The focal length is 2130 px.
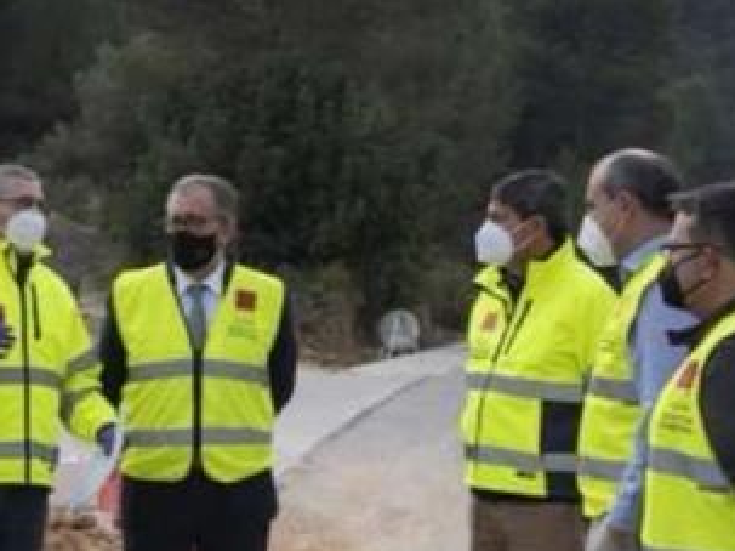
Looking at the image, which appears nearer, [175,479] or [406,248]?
[175,479]

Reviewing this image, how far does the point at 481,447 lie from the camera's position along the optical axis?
6.55 metres

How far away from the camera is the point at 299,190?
37.6 m

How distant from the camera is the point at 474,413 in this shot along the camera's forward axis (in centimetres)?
668

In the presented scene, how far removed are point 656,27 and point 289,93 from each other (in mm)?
30287

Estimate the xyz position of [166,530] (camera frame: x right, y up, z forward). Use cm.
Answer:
(-64, -82, 677)

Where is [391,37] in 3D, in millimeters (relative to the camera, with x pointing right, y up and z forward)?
(466, 4782, 43513)

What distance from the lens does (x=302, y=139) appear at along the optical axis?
36904 mm

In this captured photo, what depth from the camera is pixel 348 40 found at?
43.0 m

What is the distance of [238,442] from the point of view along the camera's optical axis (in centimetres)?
680

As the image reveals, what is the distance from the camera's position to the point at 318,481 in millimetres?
16193

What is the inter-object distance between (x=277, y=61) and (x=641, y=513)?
1320 inches

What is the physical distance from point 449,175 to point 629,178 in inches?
1729

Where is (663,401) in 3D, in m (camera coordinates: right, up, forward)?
(0.69, -0.30, 5.07)

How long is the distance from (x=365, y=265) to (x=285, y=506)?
23.4m

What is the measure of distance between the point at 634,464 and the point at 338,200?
31836 mm

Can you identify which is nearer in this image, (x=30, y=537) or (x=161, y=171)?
(x=30, y=537)

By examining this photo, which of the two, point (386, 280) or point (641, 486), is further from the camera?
point (386, 280)

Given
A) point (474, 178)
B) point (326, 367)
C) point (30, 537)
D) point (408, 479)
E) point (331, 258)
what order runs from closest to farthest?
1. point (30, 537)
2. point (408, 479)
3. point (326, 367)
4. point (331, 258)
5. point (474, 178)

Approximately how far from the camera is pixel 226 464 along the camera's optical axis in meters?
6.79

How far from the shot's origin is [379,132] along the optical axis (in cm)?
3833

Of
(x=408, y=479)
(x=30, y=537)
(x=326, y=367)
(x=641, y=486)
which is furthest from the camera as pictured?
(x=326, y=367)

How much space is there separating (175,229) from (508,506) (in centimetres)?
139
